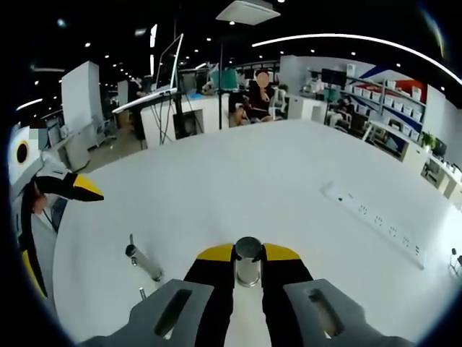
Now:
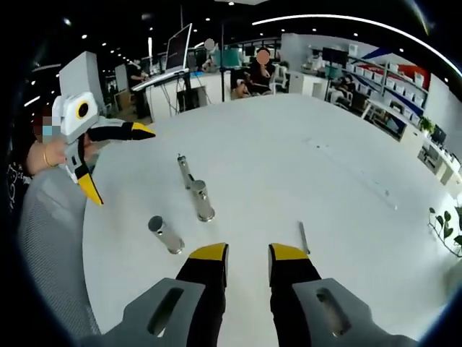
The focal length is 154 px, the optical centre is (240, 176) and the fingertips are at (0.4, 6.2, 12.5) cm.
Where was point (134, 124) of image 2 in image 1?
[77, 178]
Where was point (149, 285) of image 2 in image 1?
out of view
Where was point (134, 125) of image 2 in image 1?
[77, 180]
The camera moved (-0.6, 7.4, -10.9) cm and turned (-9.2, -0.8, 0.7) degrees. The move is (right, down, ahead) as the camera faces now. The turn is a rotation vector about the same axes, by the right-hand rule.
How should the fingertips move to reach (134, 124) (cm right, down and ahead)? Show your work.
Match in image 1: (77, 178)
Lens distortion: too large to triangulate
Depth ≈ 20.8 cm
Right of the camera ≈ -18.4 cm
Down from the camera ≈ -9.0 cm
From the fingertips = (right, down, depth) − fingertips = (-18.4, -9.0, 20.8) − (0.4, 6.2, 12.5) = (-18.8, -15.2, 8.3) cm
Between the fingers? no
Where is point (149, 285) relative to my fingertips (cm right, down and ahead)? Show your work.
Match in image 1: out of view, so can't triangulate
Depth ≈ 13.2 cm
Right of the camera ≈ -11.7 cm
Down from the camera ≈ 13.9 cm
From the fingertips = (right, down, depth) − fingertips = (-11.7, 13.9, 13.2) − (0.4, 6.2, 12.5) = (-12.1, 7.7, 0.7) cm
Between the fingers? no
